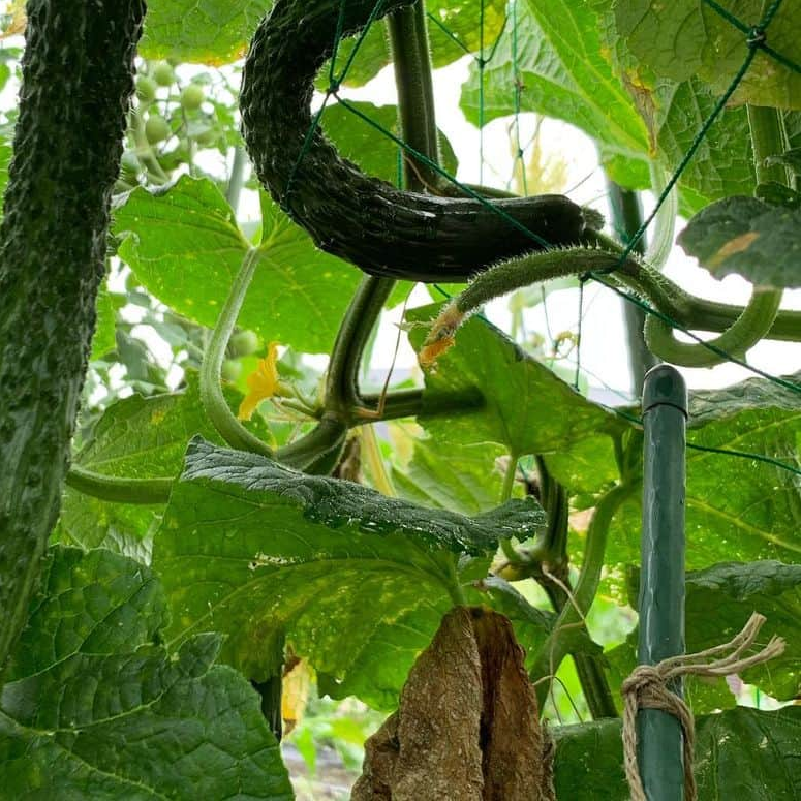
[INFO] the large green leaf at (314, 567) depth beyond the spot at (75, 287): 108 millimetres
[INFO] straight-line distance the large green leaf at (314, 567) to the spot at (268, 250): 259 millimetres
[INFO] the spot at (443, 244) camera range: 723 millimetres
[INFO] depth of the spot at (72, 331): 664 millimetres
